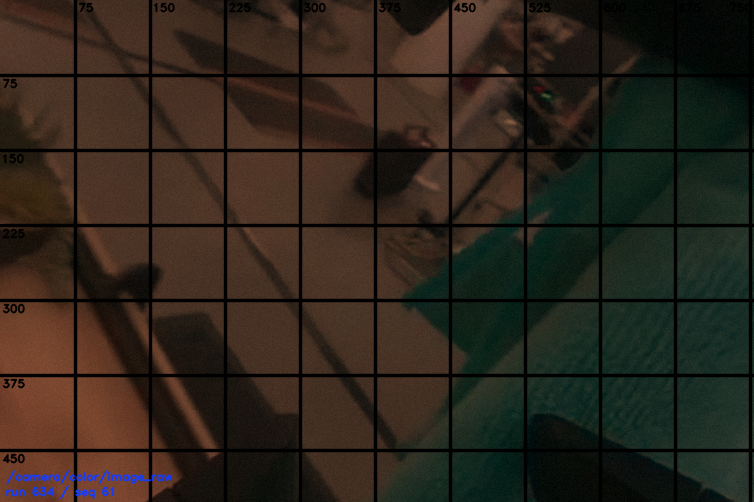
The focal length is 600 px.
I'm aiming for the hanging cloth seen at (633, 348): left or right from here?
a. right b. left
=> a
